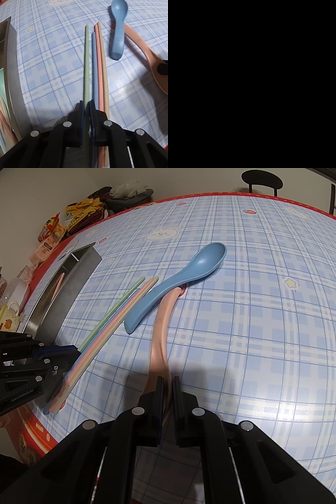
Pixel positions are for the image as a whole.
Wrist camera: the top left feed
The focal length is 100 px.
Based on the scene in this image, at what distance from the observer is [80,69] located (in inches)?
5.60

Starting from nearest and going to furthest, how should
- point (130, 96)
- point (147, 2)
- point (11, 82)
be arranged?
1. point (11, 82)
2. point (130, 96)
3. point (147, 2)

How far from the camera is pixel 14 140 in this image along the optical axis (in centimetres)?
10.9

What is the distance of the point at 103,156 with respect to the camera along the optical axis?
0.362ft

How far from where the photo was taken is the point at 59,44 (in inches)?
6.04

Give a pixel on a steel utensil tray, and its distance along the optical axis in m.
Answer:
(17, 78), 0.132 m

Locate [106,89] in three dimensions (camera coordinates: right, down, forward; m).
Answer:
(0.028, 0.007, 0.131)

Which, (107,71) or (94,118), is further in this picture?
(107,71)

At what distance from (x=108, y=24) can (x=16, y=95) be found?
18.7 centimetres

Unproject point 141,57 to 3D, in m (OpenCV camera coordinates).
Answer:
(0.093, -0.042, 0.145)

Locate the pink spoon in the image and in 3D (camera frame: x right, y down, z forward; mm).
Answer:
[150, 55], at (100, -42, 130)

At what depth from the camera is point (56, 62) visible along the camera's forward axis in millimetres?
146

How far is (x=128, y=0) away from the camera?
18.6 centimetres

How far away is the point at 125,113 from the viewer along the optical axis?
0.413ft

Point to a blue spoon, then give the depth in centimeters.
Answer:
(117, 28), 13.8 centimeters

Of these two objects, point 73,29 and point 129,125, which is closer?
point 129,125

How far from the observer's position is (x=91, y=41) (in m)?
0.153

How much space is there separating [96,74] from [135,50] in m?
0.077

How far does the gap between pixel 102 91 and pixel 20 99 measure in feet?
0.365

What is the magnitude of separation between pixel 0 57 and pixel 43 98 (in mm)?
137
